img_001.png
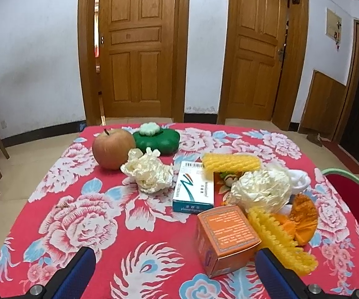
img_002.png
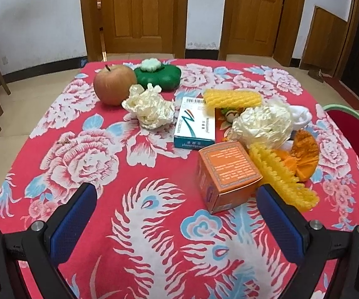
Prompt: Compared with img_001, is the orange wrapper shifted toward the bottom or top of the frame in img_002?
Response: top

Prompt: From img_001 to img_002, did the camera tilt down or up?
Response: down

